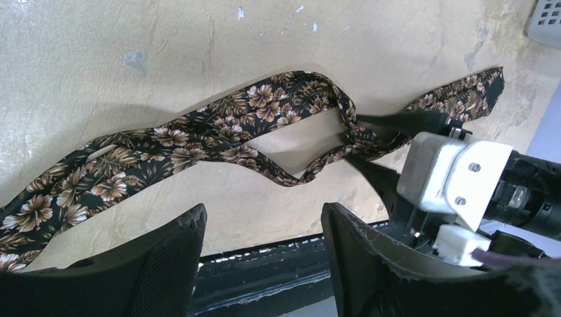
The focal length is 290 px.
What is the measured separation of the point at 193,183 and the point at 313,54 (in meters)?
0.161

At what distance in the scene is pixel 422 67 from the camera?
346mm

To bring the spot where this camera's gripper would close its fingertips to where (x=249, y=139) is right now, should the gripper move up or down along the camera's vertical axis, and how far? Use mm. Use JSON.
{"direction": "up", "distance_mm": 45}

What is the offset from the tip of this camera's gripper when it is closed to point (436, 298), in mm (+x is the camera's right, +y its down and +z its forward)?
(34, -1, -99)

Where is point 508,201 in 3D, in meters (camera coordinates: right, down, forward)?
(0.163, 0.030, 0.205)

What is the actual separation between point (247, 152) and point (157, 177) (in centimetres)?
7.6

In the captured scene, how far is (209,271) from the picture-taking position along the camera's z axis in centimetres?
29.2

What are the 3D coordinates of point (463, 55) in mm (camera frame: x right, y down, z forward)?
(240, -143, 379)

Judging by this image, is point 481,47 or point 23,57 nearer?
point 23,57

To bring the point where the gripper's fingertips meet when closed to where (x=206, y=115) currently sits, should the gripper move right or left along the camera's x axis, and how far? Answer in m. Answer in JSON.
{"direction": "left", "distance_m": 0.055}

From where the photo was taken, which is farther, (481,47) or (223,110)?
(481,47)

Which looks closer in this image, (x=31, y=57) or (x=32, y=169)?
(x=31, y=57)

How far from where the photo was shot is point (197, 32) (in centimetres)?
20.7

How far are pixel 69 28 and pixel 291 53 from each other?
0.159 meters

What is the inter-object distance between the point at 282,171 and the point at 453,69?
28.2cm

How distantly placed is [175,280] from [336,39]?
0.811 feet

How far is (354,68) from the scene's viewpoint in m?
0.293

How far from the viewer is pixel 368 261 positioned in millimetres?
84

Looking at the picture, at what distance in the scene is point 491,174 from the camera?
0.180 m

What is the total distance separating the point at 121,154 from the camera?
207 millimetres

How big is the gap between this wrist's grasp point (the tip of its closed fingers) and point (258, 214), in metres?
0.157

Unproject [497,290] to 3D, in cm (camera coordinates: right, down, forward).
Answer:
(3.0, 1.8, 3.9)

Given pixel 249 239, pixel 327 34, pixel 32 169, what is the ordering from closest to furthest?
pixel 32 169
pixel 327 34
pixel 249 239

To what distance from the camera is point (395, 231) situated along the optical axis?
1.472 ft

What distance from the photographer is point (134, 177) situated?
217 mm

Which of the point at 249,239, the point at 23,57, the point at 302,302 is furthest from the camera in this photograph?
the point at 302,302

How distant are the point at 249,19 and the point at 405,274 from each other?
218 mm
